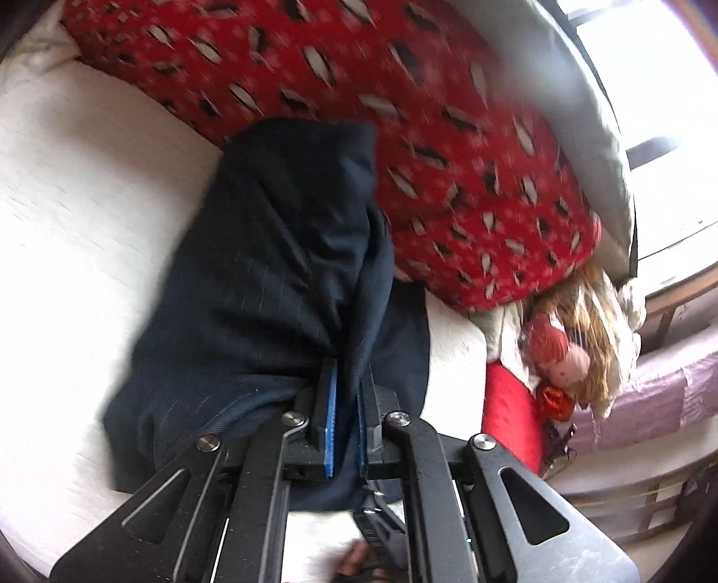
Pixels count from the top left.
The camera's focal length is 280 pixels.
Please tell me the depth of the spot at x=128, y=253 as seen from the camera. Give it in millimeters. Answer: Approx. 173 mm.
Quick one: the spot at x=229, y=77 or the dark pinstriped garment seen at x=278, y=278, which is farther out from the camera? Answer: The spot at x=229, y=77.
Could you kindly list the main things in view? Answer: Gripper, dark cloth, white surface, penguin-print fabric, plastic bag, window
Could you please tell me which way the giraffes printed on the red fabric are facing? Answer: They're penguins, not giraffes, facing various ways.
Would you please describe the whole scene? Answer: A black two-jawed gripper is pinching a dark, faintly striped piece of cloth that lies on a white surface. Behind it is a red fabric item with a penguin print, next to a pale grey item. On the right are a bright window, a clear plastic bag with brownish contents, and a pinkish-purple covered surface.
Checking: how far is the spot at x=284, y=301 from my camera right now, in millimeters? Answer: Approx. 145 mm.
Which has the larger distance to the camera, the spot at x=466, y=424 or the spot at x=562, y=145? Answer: The spot at x=466, y=424.
